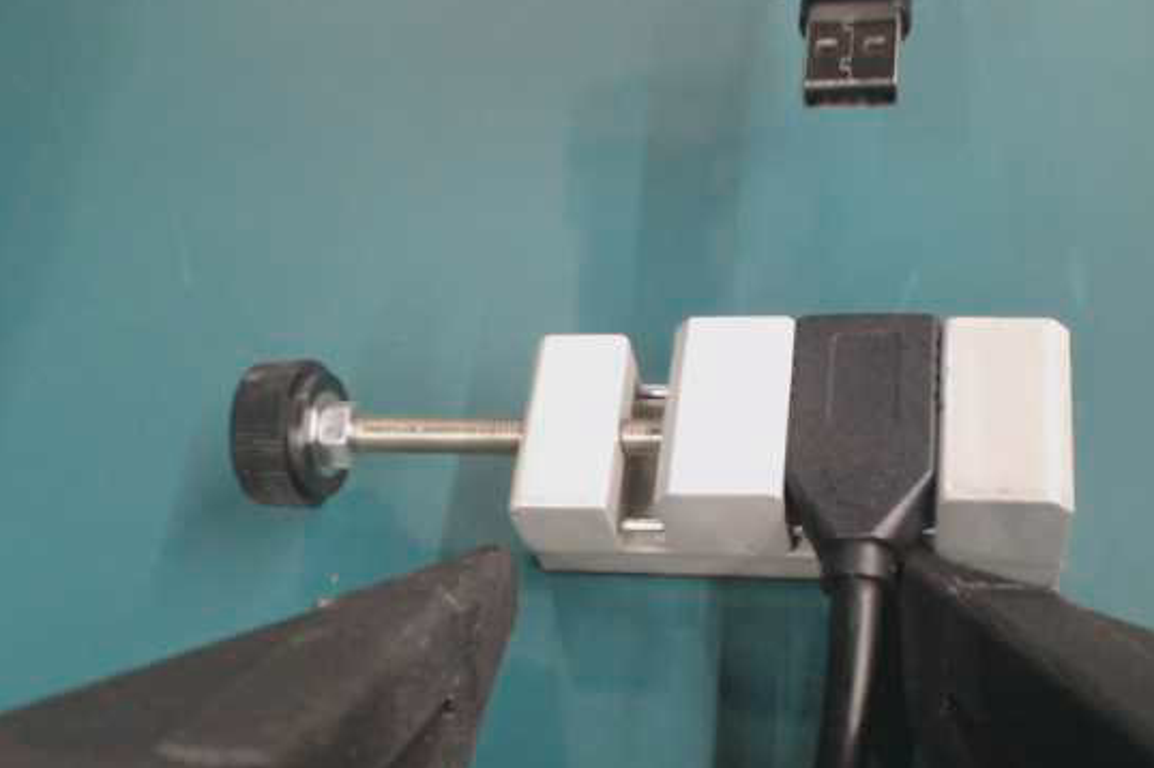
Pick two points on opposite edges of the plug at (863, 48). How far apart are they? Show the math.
Real span ~ 1.0 cm
Edges: (805, 48), (901, 48)
Span in the image = 901 - 805 = 96 px
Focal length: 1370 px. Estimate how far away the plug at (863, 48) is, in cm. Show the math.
Depth = focal length * real span / span in the image = 1370 * 1.0 / 96 = 14.3 cm
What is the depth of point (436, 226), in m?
0.20
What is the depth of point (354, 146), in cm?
20.9
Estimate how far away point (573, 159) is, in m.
0.20
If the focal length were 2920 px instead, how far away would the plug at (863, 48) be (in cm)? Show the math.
Depth = focal length * real span / span in the image = 2920 * 1.0 / 96 = 30.4 cm
